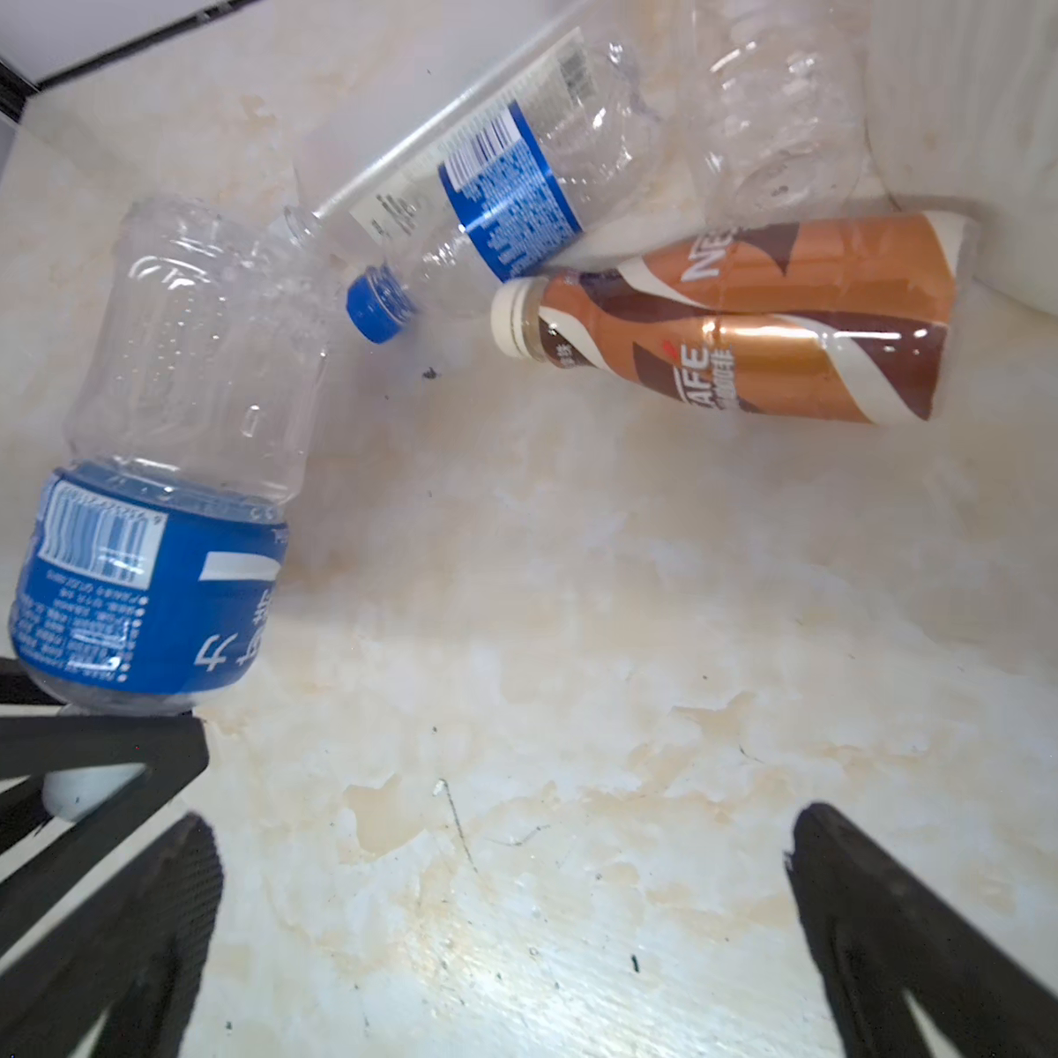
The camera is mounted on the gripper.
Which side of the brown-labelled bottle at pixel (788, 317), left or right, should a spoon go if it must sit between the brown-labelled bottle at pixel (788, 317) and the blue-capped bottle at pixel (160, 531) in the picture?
left

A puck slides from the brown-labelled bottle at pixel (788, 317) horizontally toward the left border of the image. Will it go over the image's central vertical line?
yes

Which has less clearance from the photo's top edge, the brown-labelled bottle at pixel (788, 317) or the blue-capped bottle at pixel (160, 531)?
the brown-labelled bottle

